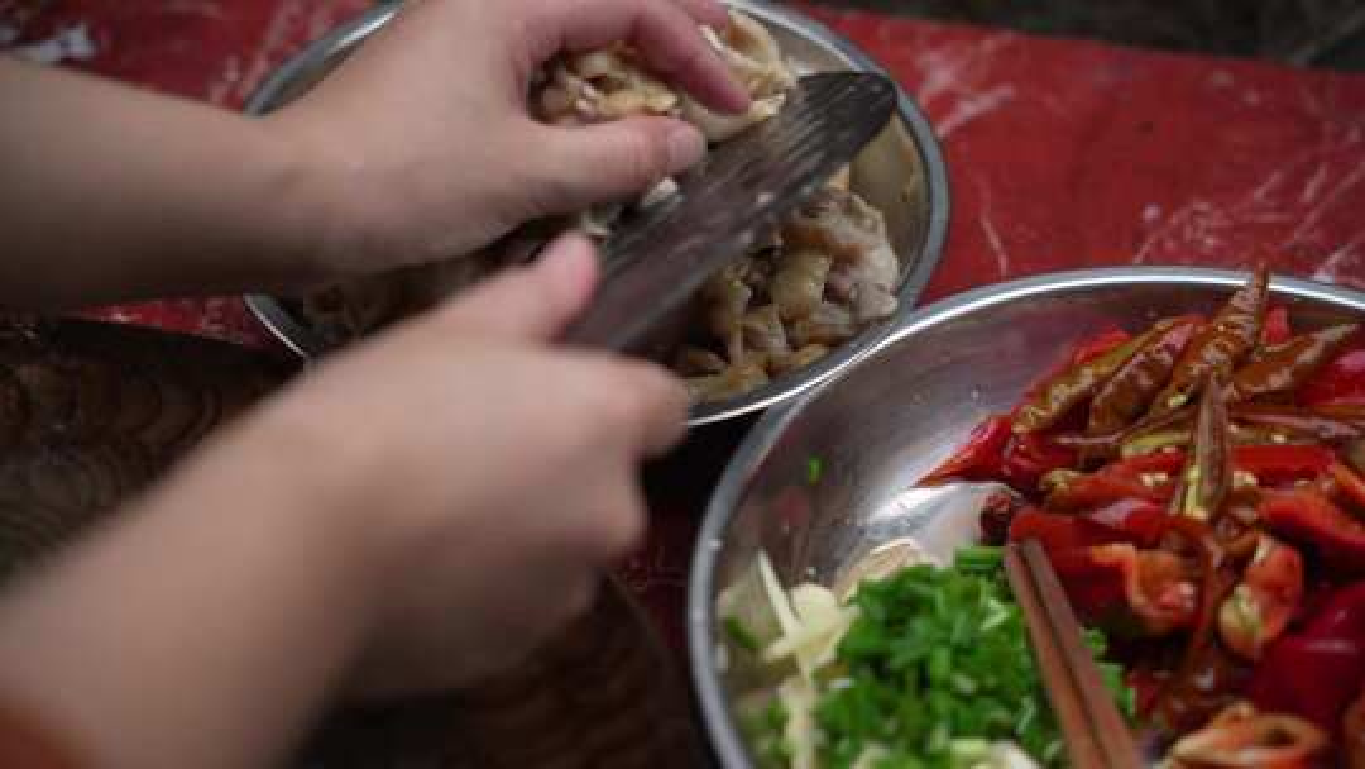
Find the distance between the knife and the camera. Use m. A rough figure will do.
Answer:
approx. 0.70 metres
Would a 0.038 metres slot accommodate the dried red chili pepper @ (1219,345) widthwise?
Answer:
yes
